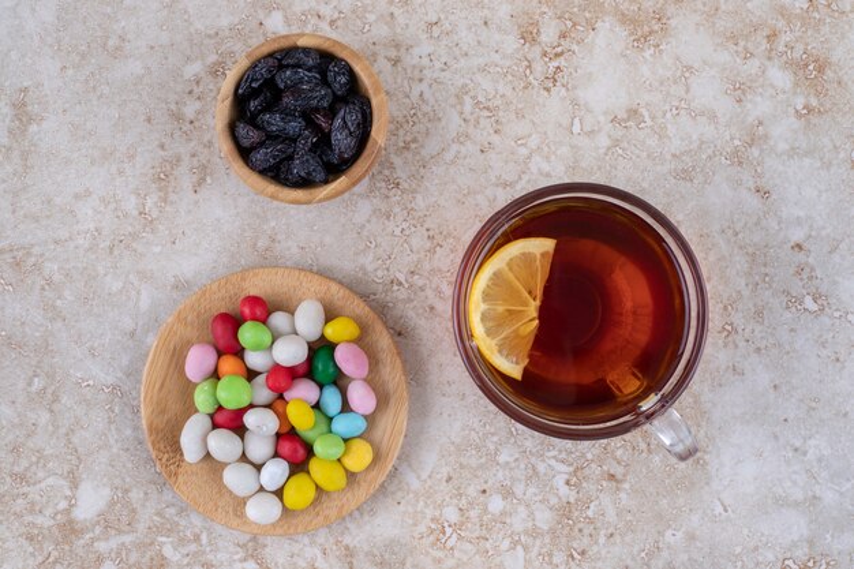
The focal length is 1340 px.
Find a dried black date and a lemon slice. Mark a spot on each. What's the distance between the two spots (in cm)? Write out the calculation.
Dried black date: pixel (347, 131), depth ≈ 53.0 cm
Lemon slice: pixel (509, 302), depth ≈ 51.3 cm
Gap across the image ≈ 9.2 cm
Depth gap = 53.0 − 51.3 = 1.7 cm
Straight-line distance = √(gap across the image² + depth gap²) = √(9.2² + 1.7²) = 9.4 cm
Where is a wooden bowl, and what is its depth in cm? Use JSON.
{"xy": [179, 396], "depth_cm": 55.7}
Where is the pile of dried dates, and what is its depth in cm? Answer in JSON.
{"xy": [300, 116], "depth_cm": 54.0}
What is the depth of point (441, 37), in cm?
57.1
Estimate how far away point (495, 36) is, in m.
0.571
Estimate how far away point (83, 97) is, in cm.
57.4
